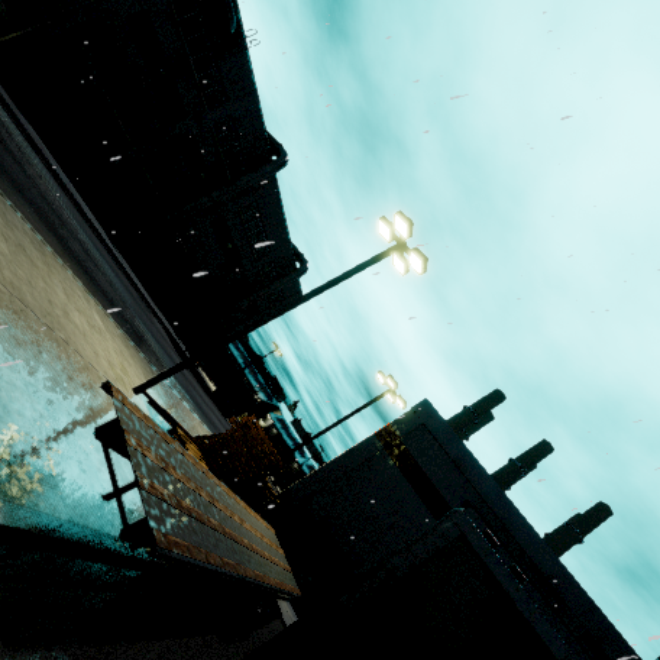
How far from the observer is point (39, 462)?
5986 mm

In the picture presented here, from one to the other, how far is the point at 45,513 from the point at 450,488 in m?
19.9

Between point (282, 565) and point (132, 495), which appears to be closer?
point (132, 495)

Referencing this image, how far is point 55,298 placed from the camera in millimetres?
11449

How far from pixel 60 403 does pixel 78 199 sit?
93.8 ft

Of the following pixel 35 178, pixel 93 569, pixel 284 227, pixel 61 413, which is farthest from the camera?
pixel 284 227

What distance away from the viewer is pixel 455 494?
21.9 m

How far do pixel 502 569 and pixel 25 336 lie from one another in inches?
329

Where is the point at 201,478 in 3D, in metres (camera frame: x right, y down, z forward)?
(-2.18, 2.56, 7.72)

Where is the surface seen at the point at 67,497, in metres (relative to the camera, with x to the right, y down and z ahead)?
(-3.57, 2.29, 6.12)

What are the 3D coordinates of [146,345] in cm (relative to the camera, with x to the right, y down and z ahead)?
(-969, 91, 2456)

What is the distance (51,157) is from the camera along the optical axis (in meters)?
30.3

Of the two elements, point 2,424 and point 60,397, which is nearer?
point 2,424

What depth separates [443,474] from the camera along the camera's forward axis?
73.6 feet

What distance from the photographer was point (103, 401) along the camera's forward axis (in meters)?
10.3

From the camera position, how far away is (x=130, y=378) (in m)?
14.4

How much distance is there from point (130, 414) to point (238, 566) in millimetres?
3225

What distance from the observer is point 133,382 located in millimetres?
14464

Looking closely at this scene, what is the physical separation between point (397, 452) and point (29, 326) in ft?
60.1

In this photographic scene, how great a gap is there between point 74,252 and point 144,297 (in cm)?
1852

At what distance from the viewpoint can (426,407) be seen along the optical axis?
79.4 feet

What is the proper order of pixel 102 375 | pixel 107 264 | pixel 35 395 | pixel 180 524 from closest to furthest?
1. pixel 180 524
2. pixel 35 395
3. pixel 102 375
4. pixel 107 264

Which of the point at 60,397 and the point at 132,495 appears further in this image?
the point at 132,495
